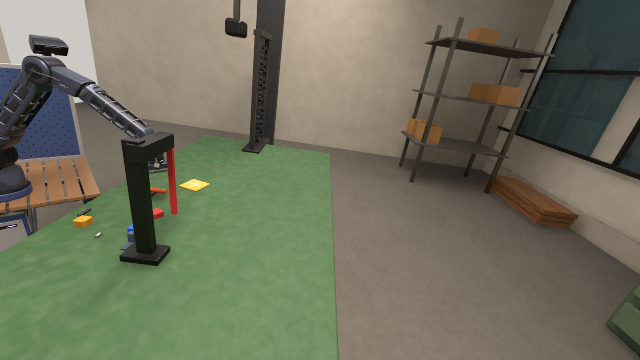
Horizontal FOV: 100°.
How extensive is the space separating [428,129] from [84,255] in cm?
451.6

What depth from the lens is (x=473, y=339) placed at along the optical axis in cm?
199.5

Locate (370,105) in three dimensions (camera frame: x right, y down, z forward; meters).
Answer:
(1.091, -1.609, 5.833)

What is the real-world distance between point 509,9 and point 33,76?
680.6 cm

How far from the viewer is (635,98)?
11.482 feet

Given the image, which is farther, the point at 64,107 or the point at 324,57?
the point at 324,57

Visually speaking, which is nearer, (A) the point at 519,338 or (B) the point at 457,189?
(A) the point at 519,338

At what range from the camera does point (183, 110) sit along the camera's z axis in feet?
19.551

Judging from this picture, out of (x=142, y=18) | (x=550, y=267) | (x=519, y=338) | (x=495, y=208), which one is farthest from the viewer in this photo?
(x=142, y=18)

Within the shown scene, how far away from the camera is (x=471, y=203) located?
172.45 inches

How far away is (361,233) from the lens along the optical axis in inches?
121.27

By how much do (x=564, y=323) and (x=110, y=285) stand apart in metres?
3.209

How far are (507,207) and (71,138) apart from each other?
5.487m

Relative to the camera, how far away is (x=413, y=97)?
5750 mm

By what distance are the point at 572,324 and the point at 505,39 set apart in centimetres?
520.9

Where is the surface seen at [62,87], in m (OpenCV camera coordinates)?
(-1.101, -0.395, 1.154)

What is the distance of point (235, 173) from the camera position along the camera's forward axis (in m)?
2.010

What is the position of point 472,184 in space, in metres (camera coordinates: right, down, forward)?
(2.976, 0.088, 5.270)

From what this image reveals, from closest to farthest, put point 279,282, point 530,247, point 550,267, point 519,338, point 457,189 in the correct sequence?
point 279,282
point 519,338
point 550,267
point 530,247
point 457,189

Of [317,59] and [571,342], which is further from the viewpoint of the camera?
[317,59]

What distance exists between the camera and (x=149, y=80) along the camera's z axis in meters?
5.730

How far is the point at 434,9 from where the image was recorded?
16.811 feet

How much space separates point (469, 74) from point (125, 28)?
6.986 meters
